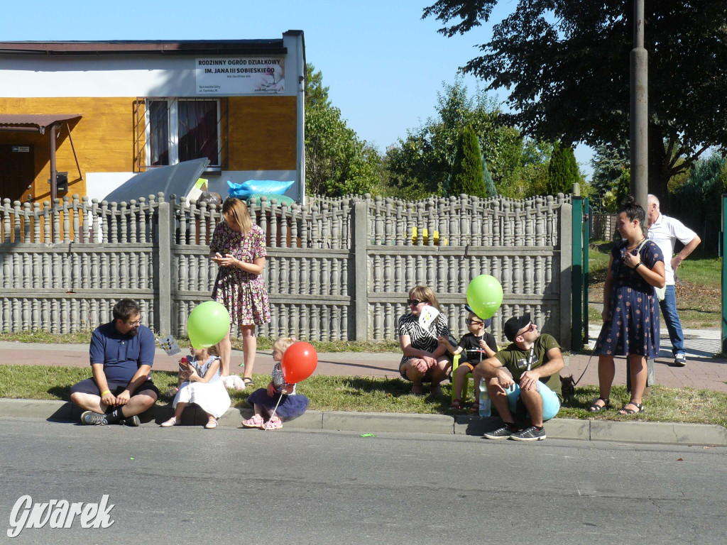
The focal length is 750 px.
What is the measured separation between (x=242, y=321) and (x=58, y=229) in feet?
14.9

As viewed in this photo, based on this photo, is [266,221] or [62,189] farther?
[62,189]

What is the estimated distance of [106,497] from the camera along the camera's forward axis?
15.8ft

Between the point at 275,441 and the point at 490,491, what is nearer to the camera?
the point at 490,491

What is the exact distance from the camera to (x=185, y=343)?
414 inches

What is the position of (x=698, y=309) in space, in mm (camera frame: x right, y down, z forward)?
(6386, 696, 14297)

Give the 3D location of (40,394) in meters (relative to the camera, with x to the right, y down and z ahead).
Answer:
(-3.22, 1.22, 7.48)

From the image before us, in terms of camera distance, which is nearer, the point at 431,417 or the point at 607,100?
the point at 431,417

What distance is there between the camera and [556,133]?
19.1m

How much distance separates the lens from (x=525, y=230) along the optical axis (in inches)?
390

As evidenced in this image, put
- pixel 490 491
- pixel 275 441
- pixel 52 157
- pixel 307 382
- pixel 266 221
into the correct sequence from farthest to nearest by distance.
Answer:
pixel 52 157, pixel 266 221, pixel 307 382, pixel 275 441, pixel 490 491

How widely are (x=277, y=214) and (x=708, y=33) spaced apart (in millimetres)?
11915

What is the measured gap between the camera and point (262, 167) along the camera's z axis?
713 inches

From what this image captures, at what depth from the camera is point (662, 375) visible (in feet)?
27.8

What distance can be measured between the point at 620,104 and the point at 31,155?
13.9 meters

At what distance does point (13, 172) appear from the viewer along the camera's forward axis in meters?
18.2

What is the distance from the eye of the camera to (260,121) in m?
18.0

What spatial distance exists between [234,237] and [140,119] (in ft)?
36.7

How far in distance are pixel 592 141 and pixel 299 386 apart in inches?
584

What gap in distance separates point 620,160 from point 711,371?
40175 millimetres

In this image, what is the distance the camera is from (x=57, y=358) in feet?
31.1

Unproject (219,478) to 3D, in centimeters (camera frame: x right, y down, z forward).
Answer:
(-102, 145, 528)

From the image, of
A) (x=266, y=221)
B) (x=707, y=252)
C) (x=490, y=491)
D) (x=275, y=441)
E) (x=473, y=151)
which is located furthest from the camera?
(x=473, y=151)
